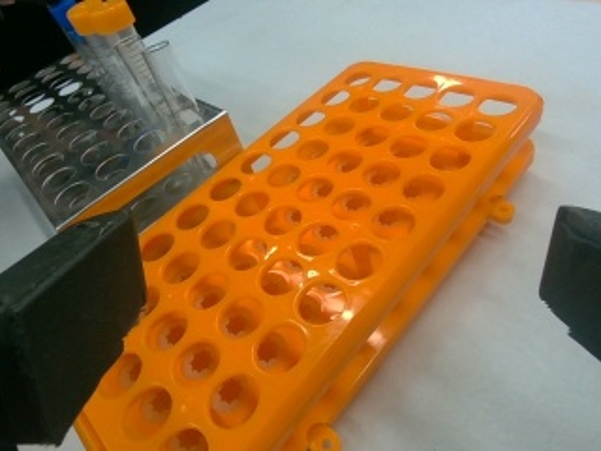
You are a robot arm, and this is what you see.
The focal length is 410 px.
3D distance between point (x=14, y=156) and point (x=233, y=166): 0.140 metres.
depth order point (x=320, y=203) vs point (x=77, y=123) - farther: Point (x=77, y=123).
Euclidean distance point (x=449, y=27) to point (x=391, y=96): 0.198 metres.
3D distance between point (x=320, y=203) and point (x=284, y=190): 0.022 metres.
